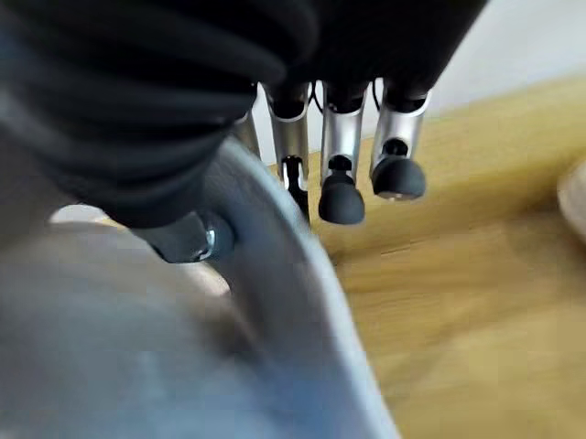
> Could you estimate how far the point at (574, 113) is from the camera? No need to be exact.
Estimated at 13 centimetres.
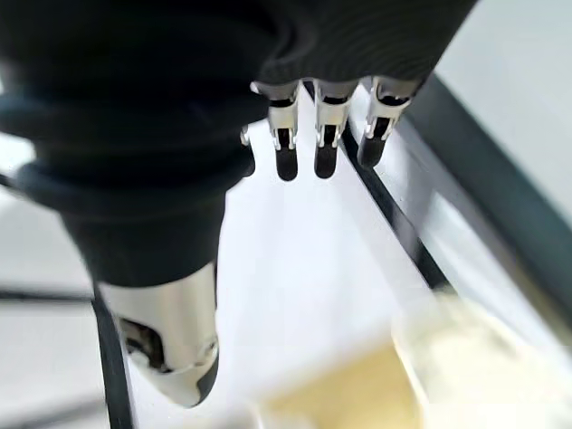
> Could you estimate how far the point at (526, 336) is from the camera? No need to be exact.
Estimated at 35 centimetres.
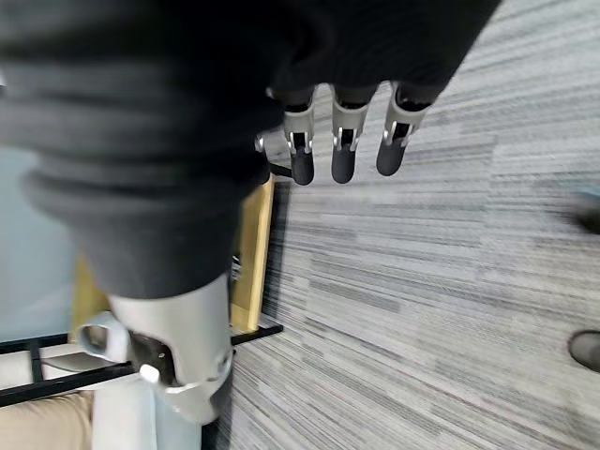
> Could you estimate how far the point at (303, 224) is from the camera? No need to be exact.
Estimated at 92 centimetres.
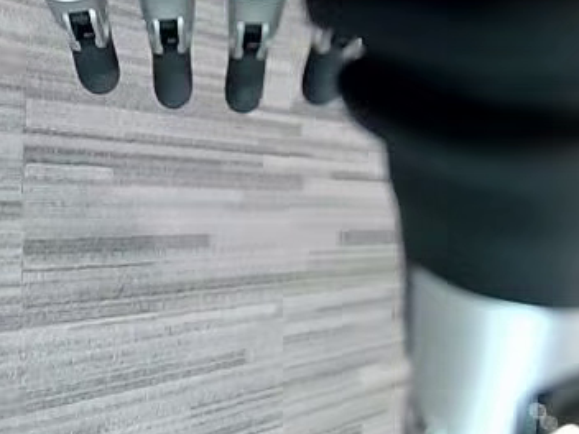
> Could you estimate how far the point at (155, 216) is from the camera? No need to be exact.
Estimated at 72 centimetres.
